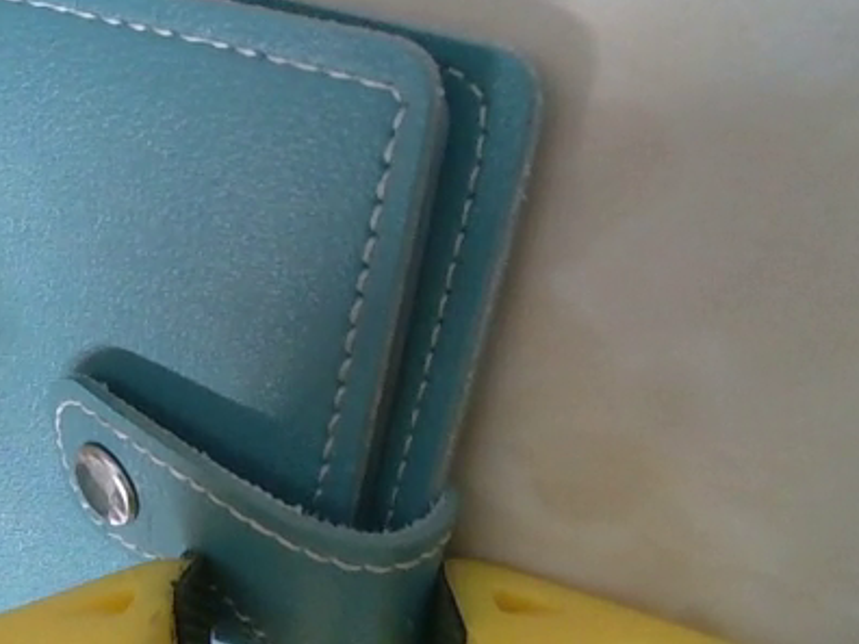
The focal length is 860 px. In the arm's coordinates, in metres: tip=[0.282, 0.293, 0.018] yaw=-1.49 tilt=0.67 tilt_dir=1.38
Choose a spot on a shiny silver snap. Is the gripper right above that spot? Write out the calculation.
Shiny silver snap: at (107, 491)
Where the gripper would land: (314, 598)
Error right in the picture ~ -0.021 m
Error up in the picture ~ 0.011 m
Picture right, in the arm's axes = (cos(yaw), sin(yaw)) = (cos(-1.49), sin(-1.49)) = (0.081, -0.997)
Picture up, in the arm's axes = (-sin(yaw), cos(yaw)) = (0.997, 0.081)
Move = error right * picture right + error up * picture up = -0.021 * (0.081, -0.997) + 0.011 * (0.997, 0.081) = (0.009, 0.022) m
Goal = tip + move = (0.282, 0.293) + (0.009, 0.022) = (0.291, 0.315) m
Length of the move = sqrt(0.009**2 + 0.022**2) = 0.024 m
Lined up (within 0.02 m)? 0.024 >= 0.02, so no
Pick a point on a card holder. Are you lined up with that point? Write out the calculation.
Card holder: at (137, 246)
Where the gripper would land: (314, 598)
Error right in the picture ~ -0.016 m
Error up in the picture ~ 0.039 m
Picture right, in the arm's axes = (cos(yaw), sin(yaw)) = (cos(-1.49), sin(-1.49)) = (0.081, -0.997)
Picture up, in the arm's axes = (-sin(yaw), cos(yaw)) = (0.997, 0.081)
Move = error right * picture right + error up * picture up = -0.016 * (0.081, -0.997) + 0.039 * (0.997, 0.081) = (0.038, 0.019) m
Goal = tip + move = (0.282, 0.293) + (0.038, 0.019) = (0.320, 0.312) m
Length of the move = sqrt(0.038**2 + 0.019**2) = 0.042 m
Lined up (within 0.02 m)? 0.042 >= 0.02, so no
